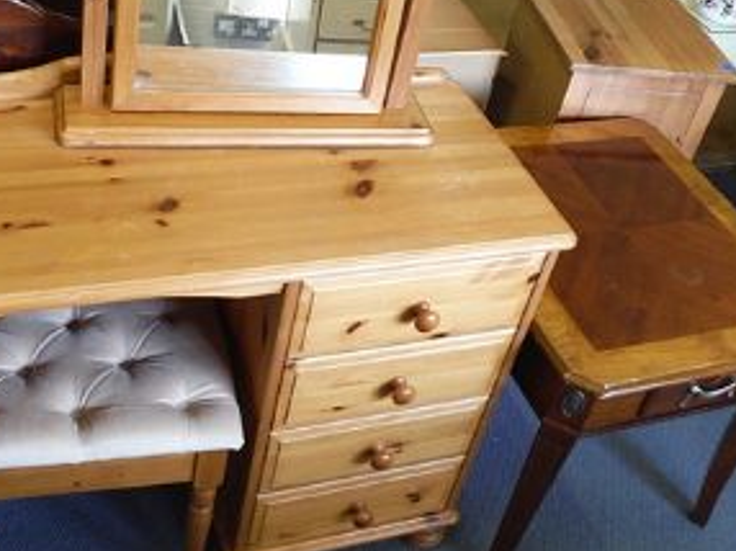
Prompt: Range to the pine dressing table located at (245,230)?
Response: Approximately 2.14 m.

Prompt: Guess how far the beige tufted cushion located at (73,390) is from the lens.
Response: Maybe 2.31 m.

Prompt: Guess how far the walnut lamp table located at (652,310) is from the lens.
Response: It's about 2.44 m away.

